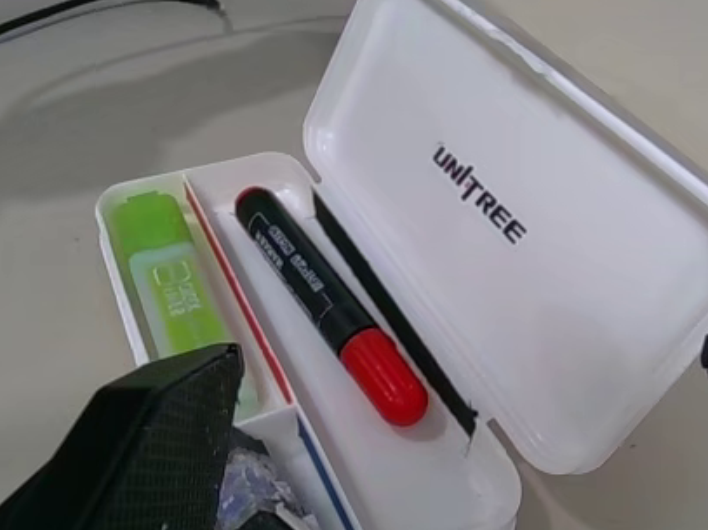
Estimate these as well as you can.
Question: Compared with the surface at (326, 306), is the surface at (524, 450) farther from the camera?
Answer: no

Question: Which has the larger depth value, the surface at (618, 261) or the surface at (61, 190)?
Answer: The surface at (61, 190) lies farther out.

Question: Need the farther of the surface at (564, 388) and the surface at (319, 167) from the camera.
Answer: The surface at (319, 167) lies farther out.

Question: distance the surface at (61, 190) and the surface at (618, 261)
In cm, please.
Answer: Best guess: 24.4 cm.

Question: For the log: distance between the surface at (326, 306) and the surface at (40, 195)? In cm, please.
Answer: It comes to 15.3 cm.

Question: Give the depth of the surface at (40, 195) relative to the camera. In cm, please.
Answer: That's 31.4 cm.

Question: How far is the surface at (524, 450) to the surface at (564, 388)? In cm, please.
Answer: Around 2.1 cm.

